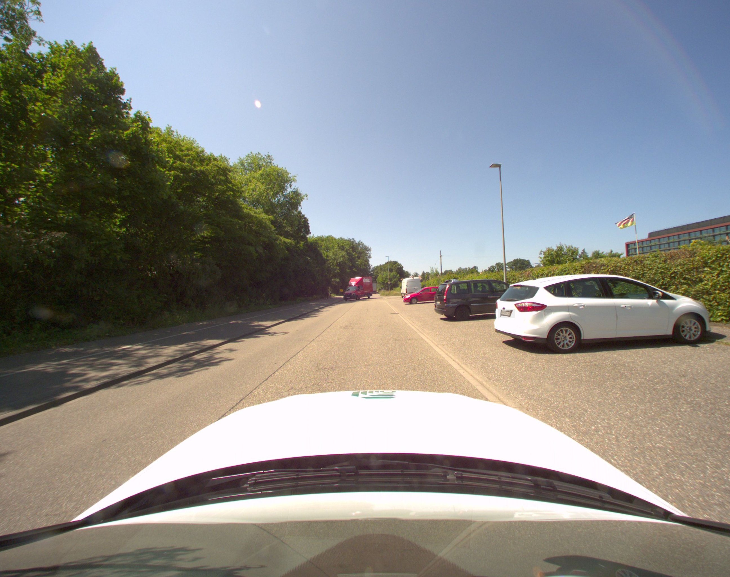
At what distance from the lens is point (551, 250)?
16433mm

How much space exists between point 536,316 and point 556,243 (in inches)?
510

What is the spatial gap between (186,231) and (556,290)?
1505cm

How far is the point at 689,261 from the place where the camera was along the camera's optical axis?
745 cm

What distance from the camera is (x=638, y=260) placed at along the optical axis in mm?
9140

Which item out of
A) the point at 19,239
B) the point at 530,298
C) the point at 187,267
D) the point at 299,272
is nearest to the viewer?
the point at 530,298

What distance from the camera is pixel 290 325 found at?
13131 millimetres

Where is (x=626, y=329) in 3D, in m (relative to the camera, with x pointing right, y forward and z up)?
(5.40, 5.76, -0.89)

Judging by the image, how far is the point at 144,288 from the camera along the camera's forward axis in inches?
540

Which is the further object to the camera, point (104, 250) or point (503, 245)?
point (503, 245)

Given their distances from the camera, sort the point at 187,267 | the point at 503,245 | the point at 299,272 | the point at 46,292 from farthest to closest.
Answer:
1. the point at 299,272
2. the point at 503,245
3. the point at 187,267
4. the point at 46,292

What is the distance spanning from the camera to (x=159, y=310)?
504 inches

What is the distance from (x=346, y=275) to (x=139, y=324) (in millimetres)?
64797

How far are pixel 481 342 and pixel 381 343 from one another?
2663 millimetres

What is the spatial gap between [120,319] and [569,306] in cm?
1546

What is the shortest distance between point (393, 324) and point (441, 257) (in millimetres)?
42986

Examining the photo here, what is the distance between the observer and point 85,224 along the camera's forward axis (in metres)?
9.38

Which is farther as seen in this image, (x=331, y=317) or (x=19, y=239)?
(x=331, y=317)

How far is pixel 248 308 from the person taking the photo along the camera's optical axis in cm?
2116

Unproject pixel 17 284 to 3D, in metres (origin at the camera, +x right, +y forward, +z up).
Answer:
(-11.53, 8.93, 0.07)

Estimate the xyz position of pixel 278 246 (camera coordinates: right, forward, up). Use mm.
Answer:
(-8221, 24418, 3541)

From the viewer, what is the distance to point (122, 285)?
37.9ft

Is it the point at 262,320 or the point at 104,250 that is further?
the point at 262,320
